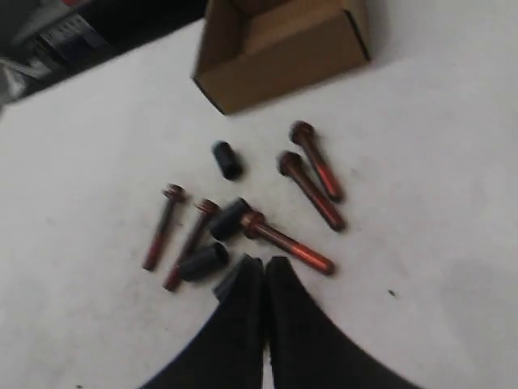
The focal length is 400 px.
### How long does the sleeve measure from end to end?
about 3.9 cm

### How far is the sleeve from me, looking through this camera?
about 28.1 cm

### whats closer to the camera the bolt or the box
the bolt

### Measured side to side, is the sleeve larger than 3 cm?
no

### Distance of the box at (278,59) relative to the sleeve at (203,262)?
about 17.5 cm

